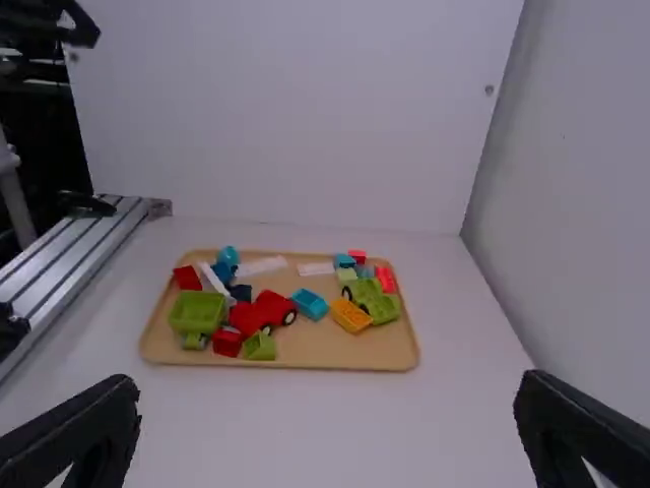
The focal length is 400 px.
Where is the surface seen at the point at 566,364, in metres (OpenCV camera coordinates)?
(0.326, 0.157, 0.536)

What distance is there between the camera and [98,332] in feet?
1.787

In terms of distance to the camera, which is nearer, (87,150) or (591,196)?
(591,196)

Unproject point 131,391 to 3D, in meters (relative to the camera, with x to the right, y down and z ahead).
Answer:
(-0.046, 0.034, 0.094)

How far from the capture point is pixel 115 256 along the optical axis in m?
0.700

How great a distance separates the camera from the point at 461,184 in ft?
2.694

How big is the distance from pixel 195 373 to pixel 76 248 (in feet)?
1.093

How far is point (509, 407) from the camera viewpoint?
19.72 inches

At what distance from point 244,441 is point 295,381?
0.099m

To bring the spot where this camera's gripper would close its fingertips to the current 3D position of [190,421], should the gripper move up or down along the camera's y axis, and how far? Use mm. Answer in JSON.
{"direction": "down", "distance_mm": 159}

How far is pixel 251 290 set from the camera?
0.608m

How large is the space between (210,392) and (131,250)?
0.368 meters

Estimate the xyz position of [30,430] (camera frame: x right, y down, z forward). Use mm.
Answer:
(-50, 31, 66)

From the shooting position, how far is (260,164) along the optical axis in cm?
79.6

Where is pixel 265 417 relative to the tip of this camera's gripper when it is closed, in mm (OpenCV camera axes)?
(-71, 160, 364)

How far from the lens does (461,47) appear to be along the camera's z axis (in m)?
0.688

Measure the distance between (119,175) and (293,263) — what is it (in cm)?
41.1

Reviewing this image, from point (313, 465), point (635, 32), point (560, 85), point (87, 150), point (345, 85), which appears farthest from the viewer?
point (87, 150)

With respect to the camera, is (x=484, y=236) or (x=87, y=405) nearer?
(x=87, y=405)

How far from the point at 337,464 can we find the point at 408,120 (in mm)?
594

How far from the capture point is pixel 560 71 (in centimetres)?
59.4

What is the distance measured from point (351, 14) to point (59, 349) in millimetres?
668

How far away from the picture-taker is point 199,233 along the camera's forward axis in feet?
2.628

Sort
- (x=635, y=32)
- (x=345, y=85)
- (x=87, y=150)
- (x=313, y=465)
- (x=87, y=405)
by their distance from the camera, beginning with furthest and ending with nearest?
(x=87, y=150)
(x=345, y=85)
(x=635, y=32)
(x=313, y=465)
(x=87, y=405)

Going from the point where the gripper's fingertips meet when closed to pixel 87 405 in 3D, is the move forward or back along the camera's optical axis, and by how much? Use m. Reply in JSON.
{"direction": "back", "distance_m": 0.018}

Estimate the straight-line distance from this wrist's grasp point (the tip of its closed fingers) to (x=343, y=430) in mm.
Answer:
398
